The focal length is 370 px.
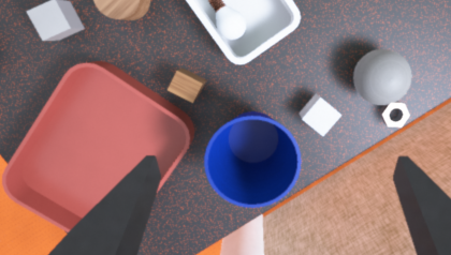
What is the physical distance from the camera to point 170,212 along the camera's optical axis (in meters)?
0.44

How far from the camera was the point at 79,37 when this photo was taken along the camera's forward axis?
40.0cm

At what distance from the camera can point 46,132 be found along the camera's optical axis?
0.42m

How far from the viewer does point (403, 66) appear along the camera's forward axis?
32.9 centimetres

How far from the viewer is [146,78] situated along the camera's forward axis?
40.4 centimetres

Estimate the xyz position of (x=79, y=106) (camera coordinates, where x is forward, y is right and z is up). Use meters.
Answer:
(0.415, -0.151, 0.024)

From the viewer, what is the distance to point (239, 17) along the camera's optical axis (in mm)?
354

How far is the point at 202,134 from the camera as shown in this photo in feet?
1.36

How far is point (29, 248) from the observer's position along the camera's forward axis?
132.9 centimetres

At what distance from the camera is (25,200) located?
42.2cm
